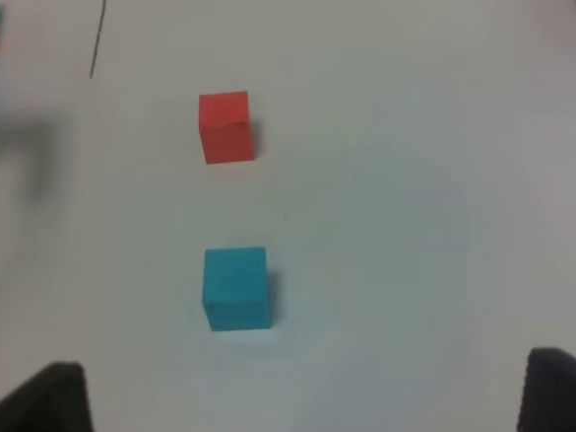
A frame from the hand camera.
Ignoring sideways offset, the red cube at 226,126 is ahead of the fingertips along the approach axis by 0.352m.
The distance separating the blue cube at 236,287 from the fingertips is 0.248m.
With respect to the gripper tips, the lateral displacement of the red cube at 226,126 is 0.040m left.
